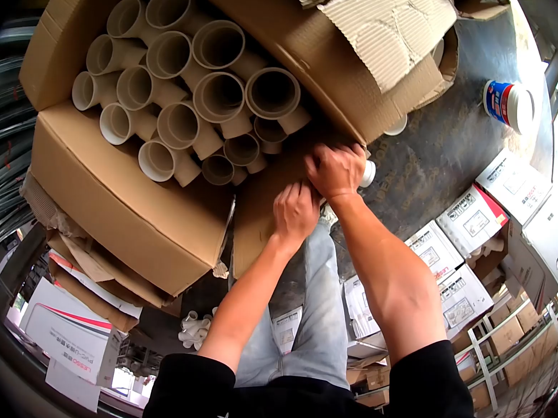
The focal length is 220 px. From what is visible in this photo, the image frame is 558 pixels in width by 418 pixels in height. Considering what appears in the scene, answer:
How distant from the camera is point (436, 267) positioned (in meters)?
0.897

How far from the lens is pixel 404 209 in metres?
1.036

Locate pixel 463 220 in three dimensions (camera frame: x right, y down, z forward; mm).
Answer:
(997, 67, 881)

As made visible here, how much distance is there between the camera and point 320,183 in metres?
0.391

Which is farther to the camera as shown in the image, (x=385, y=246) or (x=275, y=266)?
(x=275, y=266)

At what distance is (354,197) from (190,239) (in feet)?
1.363

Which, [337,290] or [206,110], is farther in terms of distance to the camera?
[337,290]

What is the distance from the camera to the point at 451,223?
0.937 metres

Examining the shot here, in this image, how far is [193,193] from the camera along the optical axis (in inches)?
25.11

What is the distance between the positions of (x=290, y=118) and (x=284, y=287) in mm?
1136

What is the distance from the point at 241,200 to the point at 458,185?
1165 millimetres

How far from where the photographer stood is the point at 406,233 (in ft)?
3.715

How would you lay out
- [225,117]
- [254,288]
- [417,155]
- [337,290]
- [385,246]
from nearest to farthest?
[385,246], [254,288], [225,117], [337,290], [417,155]

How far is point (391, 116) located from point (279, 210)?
28.7 centimetres

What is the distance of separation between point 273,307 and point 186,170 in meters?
1.347

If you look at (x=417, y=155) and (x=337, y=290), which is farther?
(x=417, y=155)

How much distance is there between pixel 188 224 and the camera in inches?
22.25

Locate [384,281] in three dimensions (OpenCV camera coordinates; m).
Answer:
(0.123, 0.087, 0.228)

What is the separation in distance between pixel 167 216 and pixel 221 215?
0.702 ft

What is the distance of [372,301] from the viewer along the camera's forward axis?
0.749 feet

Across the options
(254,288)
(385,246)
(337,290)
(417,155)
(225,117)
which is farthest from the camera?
(417,155)

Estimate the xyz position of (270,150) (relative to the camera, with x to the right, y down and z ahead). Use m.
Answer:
(-0.028, -0.200, 0.731)

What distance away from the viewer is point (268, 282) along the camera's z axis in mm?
405
